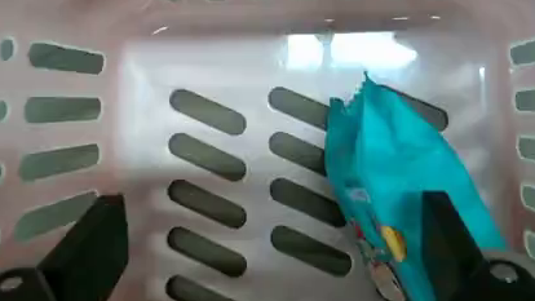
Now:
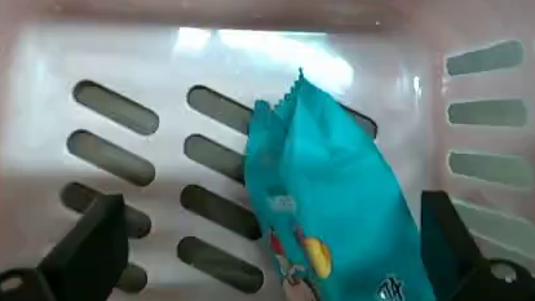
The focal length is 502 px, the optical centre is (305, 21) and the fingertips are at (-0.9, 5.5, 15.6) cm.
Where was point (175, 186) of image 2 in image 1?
[264, 180]
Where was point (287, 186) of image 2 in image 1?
[361, 179]
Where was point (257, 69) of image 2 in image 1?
[332, 68]
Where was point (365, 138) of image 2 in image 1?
[431, 132]
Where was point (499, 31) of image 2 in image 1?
out of view
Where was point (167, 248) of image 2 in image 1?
[261, 237]
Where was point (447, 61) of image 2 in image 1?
[512, 50]
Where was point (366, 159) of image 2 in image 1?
[433, 151]
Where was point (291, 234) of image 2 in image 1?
[369, 222]
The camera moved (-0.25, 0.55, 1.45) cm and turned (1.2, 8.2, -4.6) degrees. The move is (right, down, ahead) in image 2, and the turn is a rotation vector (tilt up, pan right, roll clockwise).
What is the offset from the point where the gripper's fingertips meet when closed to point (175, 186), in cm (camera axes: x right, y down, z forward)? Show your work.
Match in image 1: (264, 180)
Lens distortion: small
Corrected for the turn = (264, 180) rotated by (-1.2, -8.2, 4.6) degrees = (176, 189)
Disparity in y = 189 - 186 = 3 px, too small to triangulate
Depth ≈ 18.3 cm
Right of the camera = (x - centre x) · depth / focal length = (175 - 305) · 18.3 / 502 = -4.7 cm
Down from the camera = (y - centre y) · depth / focal length = (186 - 21) · 18.3 / 502 = 6.0 cm
Offset = (right, down, depth) - fingertips = (-4.7, 6.0, 18.3) - (-0.9, 5.5, 15.6) = (-3.8, 0.5, 2.7) cm
Between the fingers? no
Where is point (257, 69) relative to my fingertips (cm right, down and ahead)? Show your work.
Match in image 1: (332, 68)
Lens distortion: small
Corrected for the turn = (332, 68) rotated by (-1.2, -8.2, 4.6) degrees = (256, 78)
Disparity in y = 78 - 69 = 9 px, too small to triangulate
Depth ≈ 19.2 cm
Right of the camera = (x - centre x) · depth / focal length = (257 - 305) · 19.2 / 502 = -1.8 cm
Down from the camera = (y - centre y) · depth / focal length = (69 - 21) · 19.2 / 502 = 1.8 cm
Offset = (right, down, depth) - fingertips = (-1.8, 1.8, 19.2) - (-0.9, 5.5, 15.6) = (-0.9, -3.7, 3.6) cm
Between the fingers? no
